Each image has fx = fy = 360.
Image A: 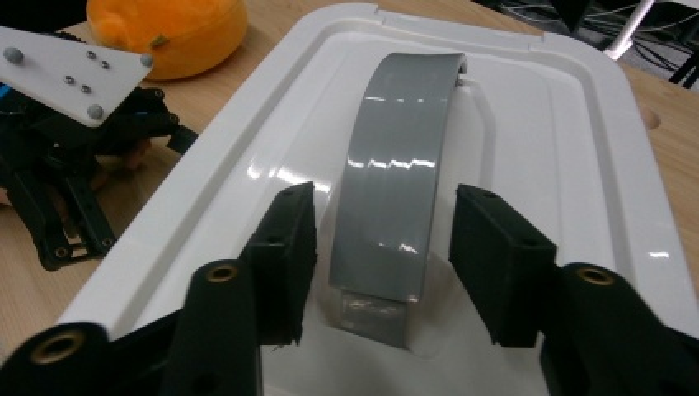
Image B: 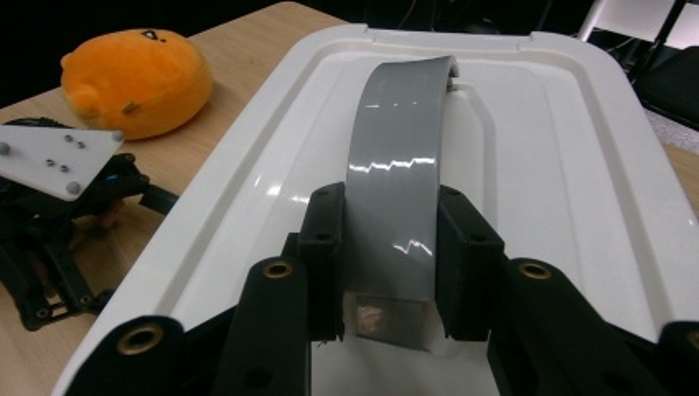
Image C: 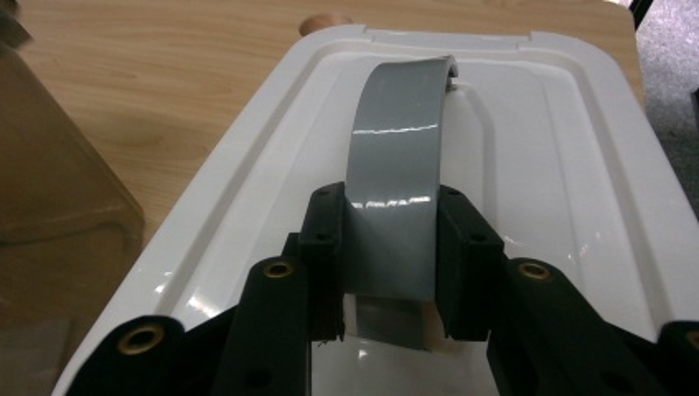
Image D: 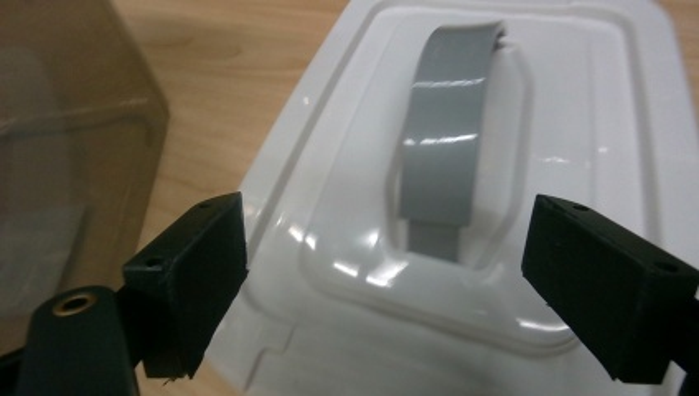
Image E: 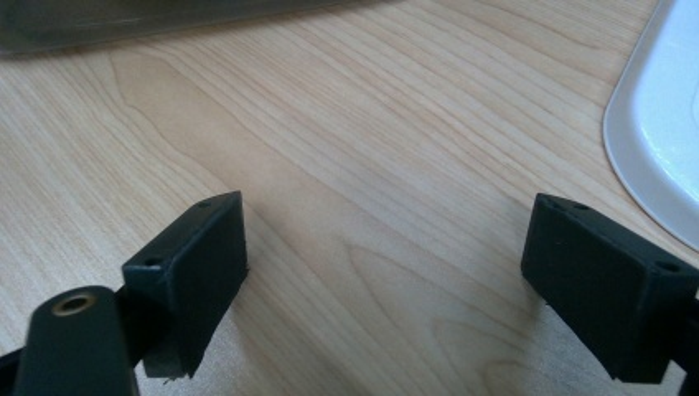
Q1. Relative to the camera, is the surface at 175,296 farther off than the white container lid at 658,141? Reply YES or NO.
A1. NO

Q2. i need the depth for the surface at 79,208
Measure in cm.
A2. 11.1

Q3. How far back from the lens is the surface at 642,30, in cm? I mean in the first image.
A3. 168.3

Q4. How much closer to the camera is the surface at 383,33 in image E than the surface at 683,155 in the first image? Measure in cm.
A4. 17.7

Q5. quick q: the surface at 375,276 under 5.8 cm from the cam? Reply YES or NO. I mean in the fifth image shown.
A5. NO

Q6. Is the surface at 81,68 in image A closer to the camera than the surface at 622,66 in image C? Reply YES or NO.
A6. YES

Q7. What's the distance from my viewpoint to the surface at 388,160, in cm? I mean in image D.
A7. 16.4

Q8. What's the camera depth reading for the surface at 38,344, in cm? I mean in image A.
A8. 5.2

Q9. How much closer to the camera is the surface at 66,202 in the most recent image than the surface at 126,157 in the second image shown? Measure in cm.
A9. 18.1

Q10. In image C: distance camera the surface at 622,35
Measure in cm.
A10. 28.0

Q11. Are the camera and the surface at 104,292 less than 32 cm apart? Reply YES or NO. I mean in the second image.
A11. YES

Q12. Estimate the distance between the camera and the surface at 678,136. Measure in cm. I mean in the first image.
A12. 34.0

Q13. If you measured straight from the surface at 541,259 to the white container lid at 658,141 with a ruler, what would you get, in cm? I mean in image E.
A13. 6.3

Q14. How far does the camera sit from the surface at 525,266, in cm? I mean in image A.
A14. 6.7

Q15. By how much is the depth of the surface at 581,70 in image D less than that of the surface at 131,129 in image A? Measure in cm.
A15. 6.6

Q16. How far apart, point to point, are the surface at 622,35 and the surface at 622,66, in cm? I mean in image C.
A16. 4.0

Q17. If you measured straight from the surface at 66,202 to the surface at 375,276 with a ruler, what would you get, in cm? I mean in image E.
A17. 9.9

